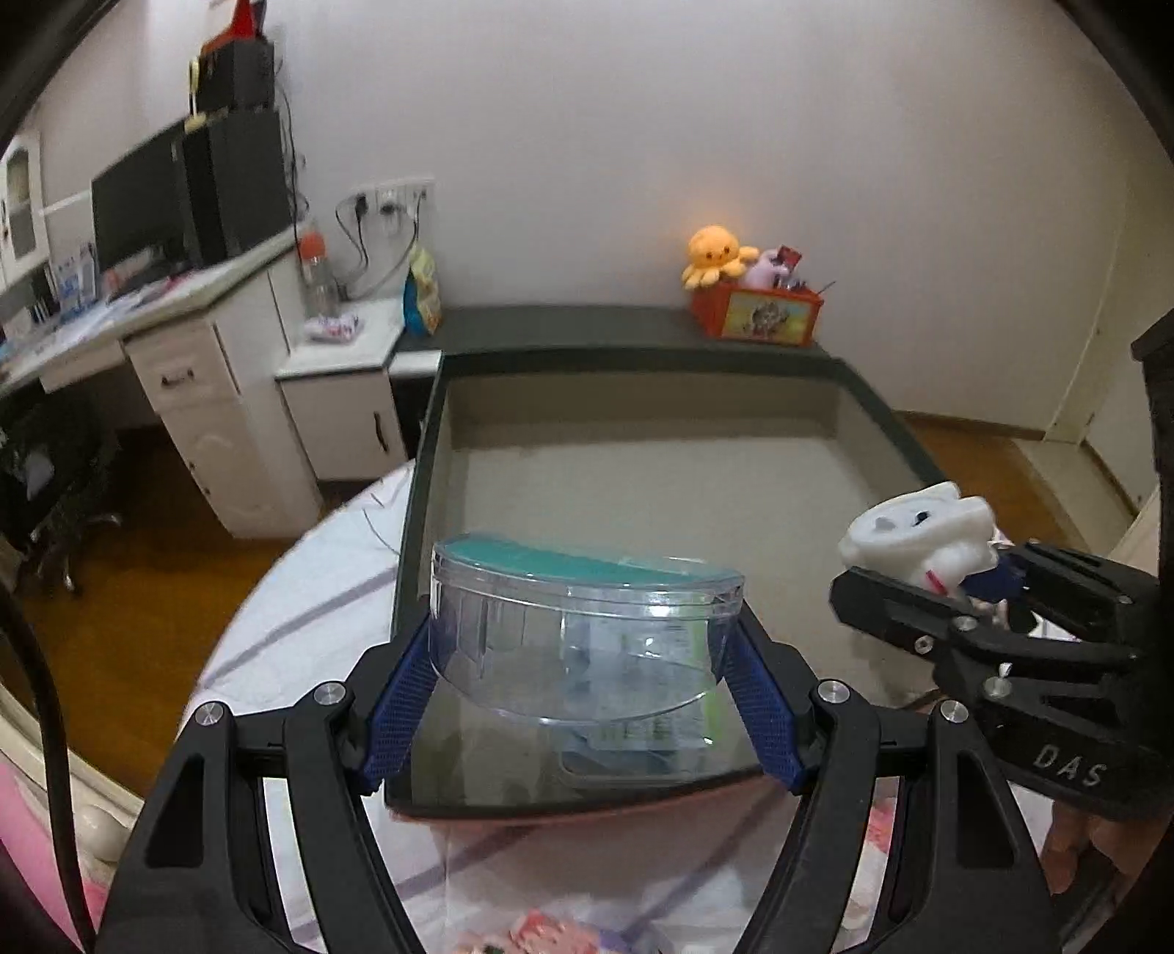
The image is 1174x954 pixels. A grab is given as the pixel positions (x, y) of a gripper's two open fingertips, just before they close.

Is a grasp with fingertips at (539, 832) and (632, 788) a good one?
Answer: No

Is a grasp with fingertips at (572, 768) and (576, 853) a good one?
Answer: Yes

